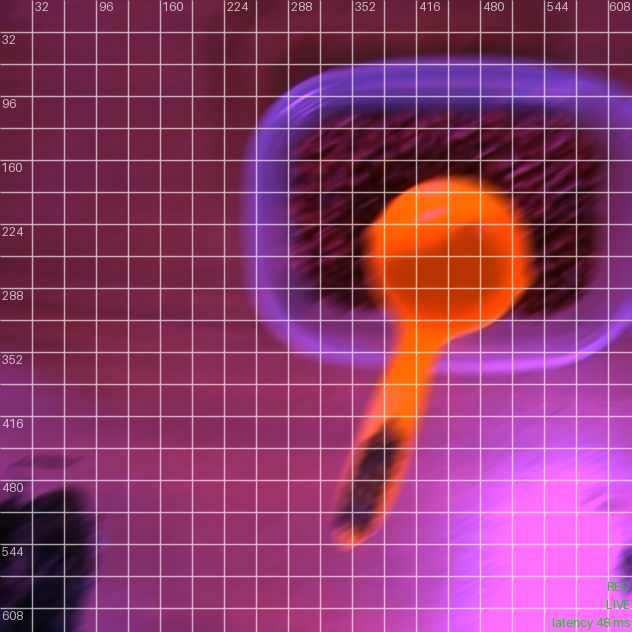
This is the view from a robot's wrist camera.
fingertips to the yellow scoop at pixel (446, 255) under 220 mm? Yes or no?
Yes.

